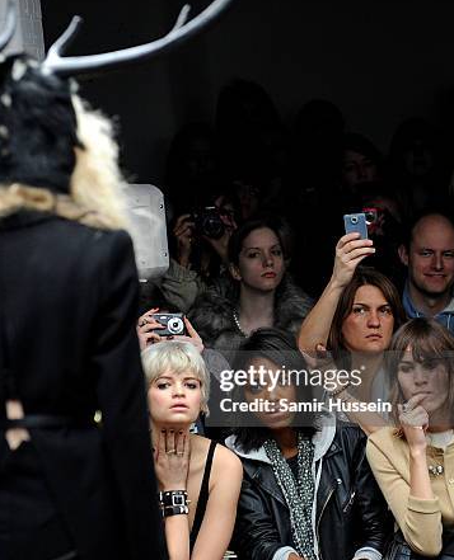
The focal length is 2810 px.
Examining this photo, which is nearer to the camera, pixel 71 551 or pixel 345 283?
pixel 71 551

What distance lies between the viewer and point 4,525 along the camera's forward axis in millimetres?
4925

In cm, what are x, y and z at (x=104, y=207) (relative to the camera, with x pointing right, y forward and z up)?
(-22, 513, 13)

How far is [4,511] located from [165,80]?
8.04 meters

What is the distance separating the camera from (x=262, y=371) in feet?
26.3

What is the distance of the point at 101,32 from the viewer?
1264 cm

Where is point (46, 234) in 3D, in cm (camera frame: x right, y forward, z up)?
(-32, 499, 8)

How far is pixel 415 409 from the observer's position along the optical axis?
7.67 metres

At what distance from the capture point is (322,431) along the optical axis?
7.85 m

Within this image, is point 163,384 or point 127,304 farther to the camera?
point 163,384

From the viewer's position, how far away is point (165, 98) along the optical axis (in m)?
12.8

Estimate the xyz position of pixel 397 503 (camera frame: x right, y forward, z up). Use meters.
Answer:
(0.45, 7.50, -0.60)

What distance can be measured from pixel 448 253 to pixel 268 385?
120cm

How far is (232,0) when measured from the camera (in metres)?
5.35

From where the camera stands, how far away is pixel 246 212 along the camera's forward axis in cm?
997

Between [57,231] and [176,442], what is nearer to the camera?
[57,231]

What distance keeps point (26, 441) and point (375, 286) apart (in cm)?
356

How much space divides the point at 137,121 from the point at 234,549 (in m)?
4.99

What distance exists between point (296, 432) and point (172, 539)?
0.77 meters

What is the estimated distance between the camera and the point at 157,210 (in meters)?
8.33

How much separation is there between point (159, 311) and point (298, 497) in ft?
2.62
